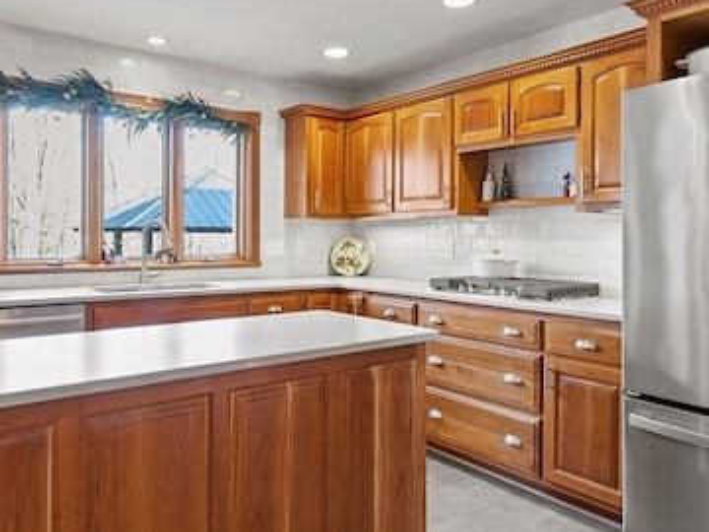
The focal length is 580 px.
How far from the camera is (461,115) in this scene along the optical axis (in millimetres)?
3694

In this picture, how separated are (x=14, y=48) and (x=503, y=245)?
3.29 meters

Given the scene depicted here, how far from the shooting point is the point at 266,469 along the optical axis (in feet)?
5.58

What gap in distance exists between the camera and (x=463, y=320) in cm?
327

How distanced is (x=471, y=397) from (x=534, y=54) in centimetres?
211

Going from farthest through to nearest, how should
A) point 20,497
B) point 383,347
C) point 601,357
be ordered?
point 601,357 > point 383,347 > point 20,497

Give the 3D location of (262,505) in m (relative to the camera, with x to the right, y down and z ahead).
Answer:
(-0.27, 0.68, 1.70)

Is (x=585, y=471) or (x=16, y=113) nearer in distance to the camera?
(x=585, y=471)

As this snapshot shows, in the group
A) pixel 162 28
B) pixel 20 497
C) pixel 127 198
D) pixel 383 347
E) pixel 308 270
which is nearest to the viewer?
pixel 20 497

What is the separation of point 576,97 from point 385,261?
6.87ft

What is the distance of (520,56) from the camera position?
12.0 ft

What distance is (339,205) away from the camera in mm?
4569

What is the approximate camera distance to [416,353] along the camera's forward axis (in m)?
2.02

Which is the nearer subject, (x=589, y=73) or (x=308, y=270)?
(x=589, y=73)

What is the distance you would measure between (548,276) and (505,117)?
3.33 feet

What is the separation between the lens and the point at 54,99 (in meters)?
3.46

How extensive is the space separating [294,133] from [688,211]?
9.95 ft

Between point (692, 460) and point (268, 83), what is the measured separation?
3649 millimetres

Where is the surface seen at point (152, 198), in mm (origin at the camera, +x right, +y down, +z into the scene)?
(-1453, -493, 4045)

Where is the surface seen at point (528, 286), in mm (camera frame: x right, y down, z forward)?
(915, 100, 3105)

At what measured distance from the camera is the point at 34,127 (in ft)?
11.5

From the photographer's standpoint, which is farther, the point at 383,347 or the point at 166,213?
the point at 166,213

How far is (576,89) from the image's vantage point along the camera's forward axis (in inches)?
121
